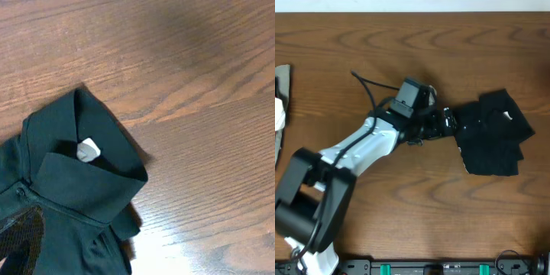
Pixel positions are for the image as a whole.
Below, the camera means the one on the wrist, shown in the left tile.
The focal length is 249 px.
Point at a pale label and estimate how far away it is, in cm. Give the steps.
Pixel: (85, 150)
Edges: (81, 141), (93, 160)
Apparent size = sqrt((93 - 81)**2 + (160 - 141)**2) = 22 px
Real size ~ 2.9 cm
Depth = focal length * real size / apparent size = 249 * 2.9 / 22 = 32.8 cm
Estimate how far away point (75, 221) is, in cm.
28.3
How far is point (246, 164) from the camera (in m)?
0.331
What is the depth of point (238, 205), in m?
0.326
